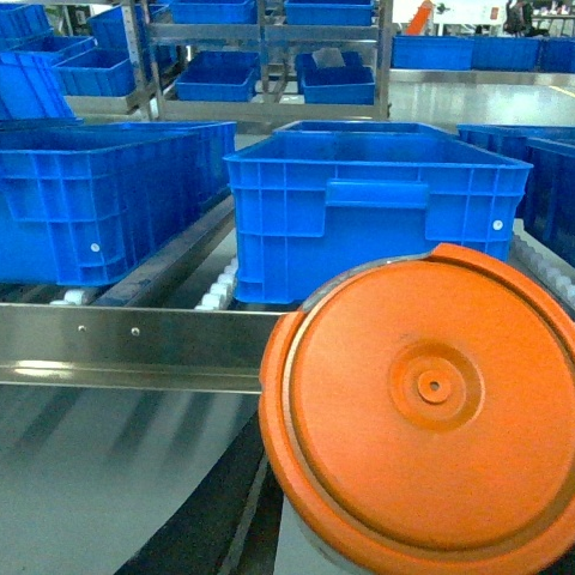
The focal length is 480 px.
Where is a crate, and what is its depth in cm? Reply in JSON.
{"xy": [328, 203], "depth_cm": 48.6}
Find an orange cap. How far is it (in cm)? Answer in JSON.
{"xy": [437, 418], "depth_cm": 6.5}
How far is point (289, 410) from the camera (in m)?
0.066
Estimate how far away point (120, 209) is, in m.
0.595
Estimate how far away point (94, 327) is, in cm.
50.9
